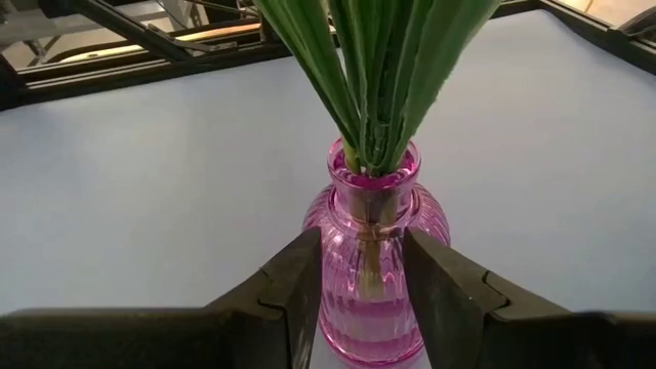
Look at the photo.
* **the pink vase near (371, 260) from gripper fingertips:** 10 mm.
